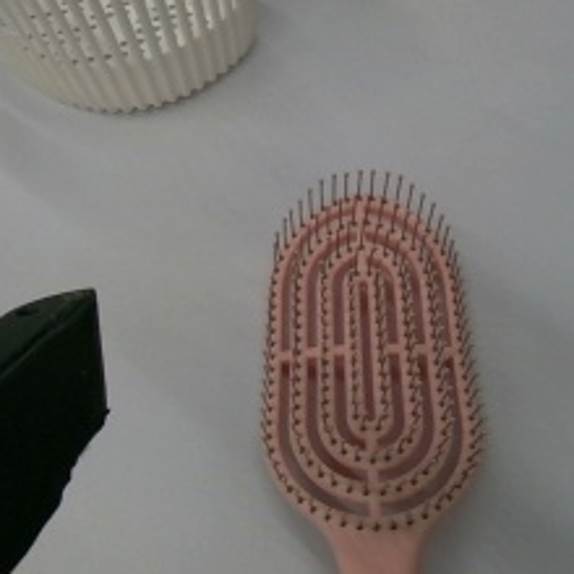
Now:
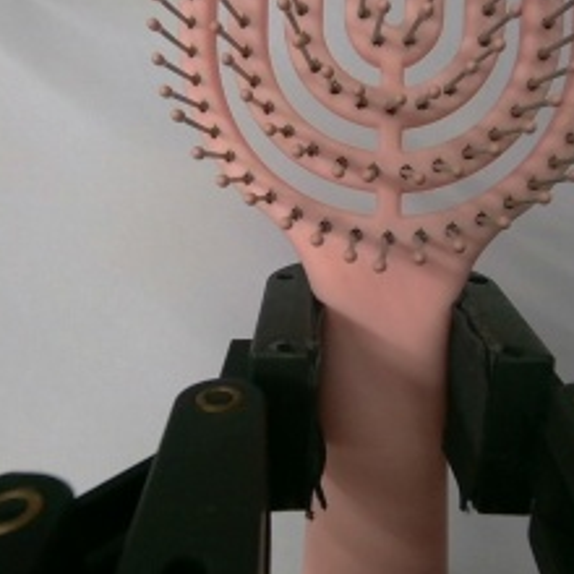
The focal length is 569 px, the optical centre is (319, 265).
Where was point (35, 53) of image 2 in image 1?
[16, 165]
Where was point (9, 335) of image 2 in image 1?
out of view
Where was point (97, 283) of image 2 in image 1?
hidden
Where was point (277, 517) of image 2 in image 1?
out of view
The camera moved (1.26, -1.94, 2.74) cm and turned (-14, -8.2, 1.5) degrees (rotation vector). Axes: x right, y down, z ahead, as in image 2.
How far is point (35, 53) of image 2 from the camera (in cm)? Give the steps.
Same point in image 1: (16, 165)
Lens distortion: small
With the camera's turn undone = (16, 165) rotated by (14, 8.2, -1.5) degrees = (92, 31)
Disparity in x = 92 - 35 = 57 px
Pixels from centre = 92 - 319 = -227 px
Depth = (focal length × move right - pixels from centre × move ahead) / disparity = (569 × 1.26 - (-227) × 2.74) / 57 = (716.94 - (-621.98)) / 57 = 1338.92 / 57 = 23.5 cm
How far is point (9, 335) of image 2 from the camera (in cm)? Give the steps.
Same point in image 1: out of view, so can't triangulate
Estimated depth ≈ 19.9 cm
